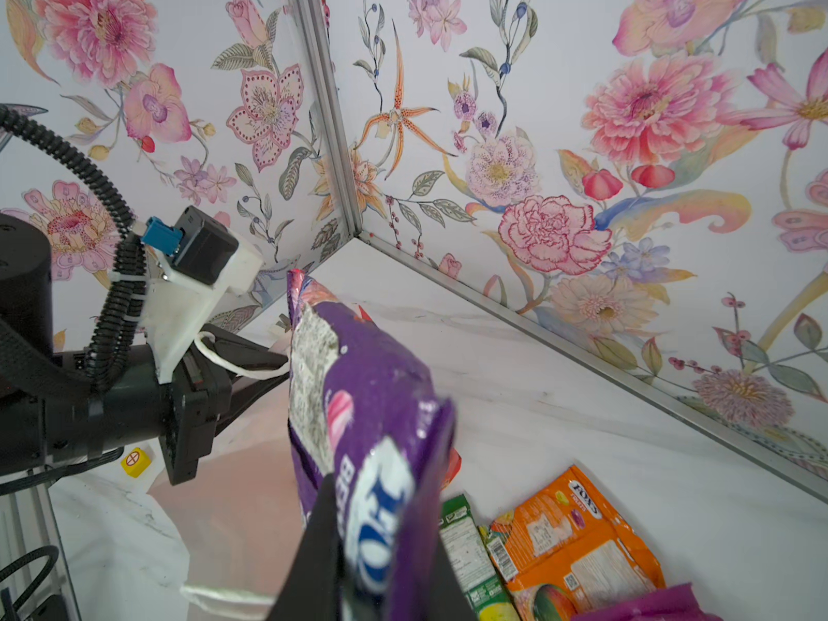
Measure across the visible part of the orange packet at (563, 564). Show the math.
Physical size ≈ 15.6 cm
Edges: (514, 599), (626, 521)
Size in the image = √((626 - 514)² + (599 - 521)²) = 136 px
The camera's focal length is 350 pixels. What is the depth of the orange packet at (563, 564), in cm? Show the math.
Distance = focal length · physical size / size in the image = 350 · 15.6 / 136 = 40.1 cm
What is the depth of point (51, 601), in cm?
45.2
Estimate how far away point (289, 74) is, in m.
0.603
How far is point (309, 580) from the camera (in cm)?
6.1
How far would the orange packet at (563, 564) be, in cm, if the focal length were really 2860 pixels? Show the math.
Distance = focal length · physical size / size in the image = 2860 · 15.6 / 136 = 328.1 cm
